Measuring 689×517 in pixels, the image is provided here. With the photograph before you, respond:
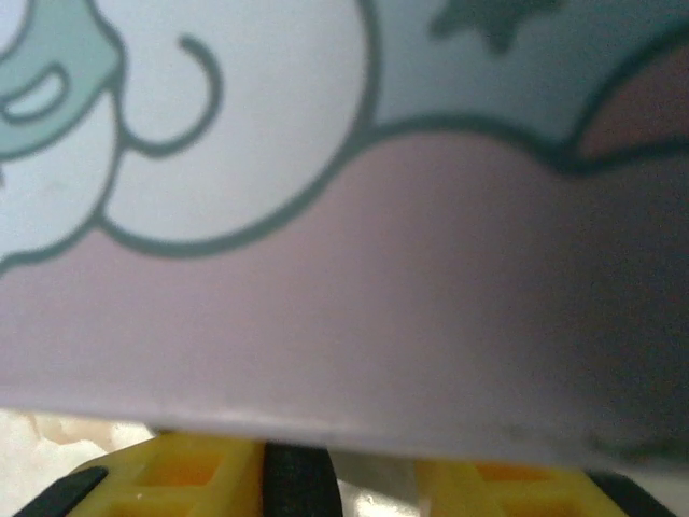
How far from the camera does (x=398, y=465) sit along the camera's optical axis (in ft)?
0.319

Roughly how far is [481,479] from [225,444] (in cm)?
4.1

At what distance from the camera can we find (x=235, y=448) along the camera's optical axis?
0.229 ft

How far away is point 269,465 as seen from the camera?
0.076 meters

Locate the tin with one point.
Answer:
[345,323]

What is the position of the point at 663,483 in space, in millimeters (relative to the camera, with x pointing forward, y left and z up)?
(82, -63, -43)

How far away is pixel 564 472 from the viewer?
62 millimetres

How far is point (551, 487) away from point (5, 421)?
155mm

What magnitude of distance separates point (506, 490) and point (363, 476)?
0.158 feet

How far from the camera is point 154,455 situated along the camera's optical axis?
2.68 inches

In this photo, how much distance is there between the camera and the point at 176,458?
71mm

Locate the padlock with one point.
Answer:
(298, 479)

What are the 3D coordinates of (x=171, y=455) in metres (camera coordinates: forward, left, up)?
(0.070, 0.029, -0.032)

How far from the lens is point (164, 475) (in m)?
0.068

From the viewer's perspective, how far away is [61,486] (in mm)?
59
